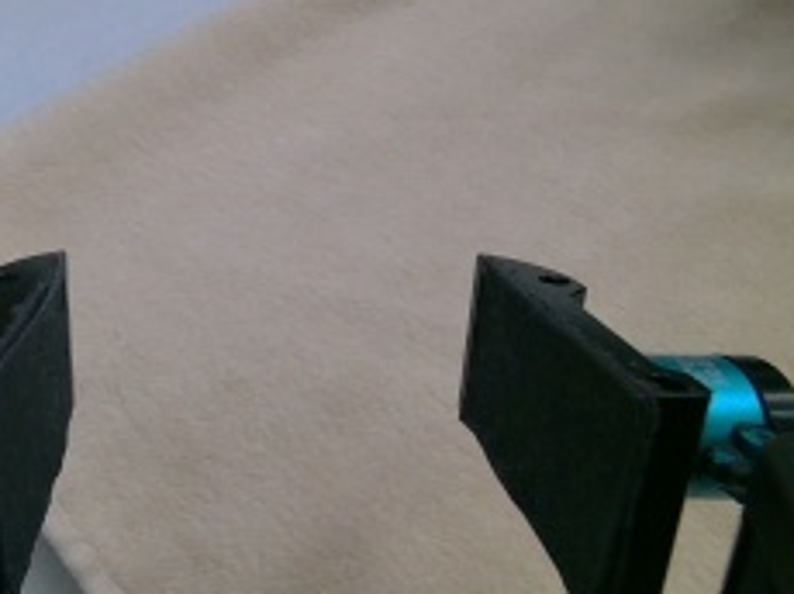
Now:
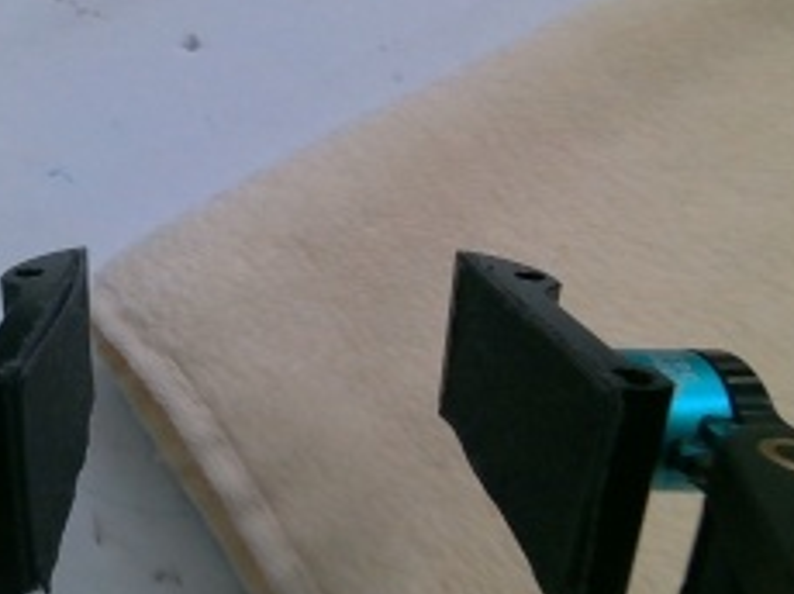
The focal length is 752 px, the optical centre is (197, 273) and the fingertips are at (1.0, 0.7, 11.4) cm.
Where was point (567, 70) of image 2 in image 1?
[190, 56]
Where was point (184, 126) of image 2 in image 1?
out of view
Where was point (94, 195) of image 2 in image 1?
out of view
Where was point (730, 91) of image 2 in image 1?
[316, 59]
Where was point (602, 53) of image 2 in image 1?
[217, 42]
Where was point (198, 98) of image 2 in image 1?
out of view
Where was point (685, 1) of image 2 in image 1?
[278, 2]
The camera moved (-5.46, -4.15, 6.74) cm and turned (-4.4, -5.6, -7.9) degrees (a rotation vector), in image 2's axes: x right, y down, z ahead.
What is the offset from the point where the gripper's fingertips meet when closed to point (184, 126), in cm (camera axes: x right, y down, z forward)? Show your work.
Match in image 1: out of view, so can't triangulate
Depth by eye ≈ 19.8 cm
Right of the camera = (x - centre x) * depth / focal length = (184 - 197) * 19.8 / 752 = -0.3 cm
Down from the camera = (y - centre y) * depth / focal length = (126 - 273) * 19.8 / 752 = -3.9 cm
Offset = (right, down, depth) - fingertips = (-0.3, -3.9, 19.8) - (1.0, 0.7, 11.4) = (-1.3, -4.6, 8.4) cm
Between the fingers? no
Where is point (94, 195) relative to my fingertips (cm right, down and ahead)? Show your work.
Match in image 1: out of view, so can't triangulate
Depth by eye ≈ 18.6 cm
Right of the camera = (x - centre x) * depth / focal length = (94 - 197) * 18.6 / 752 = -2.5 cm
Down from the camera = (y - centre y) * depth / focal length = (195 - 273) * 18.6 / 752 = -1.9 cm
Offset = (right, down, depth) - fingertips = (-2.5, -1.9, 18.6) - (1.0, 0.7, 11.4) = (-3.5, -2.6, 7.2) cm
Between the fingers? no
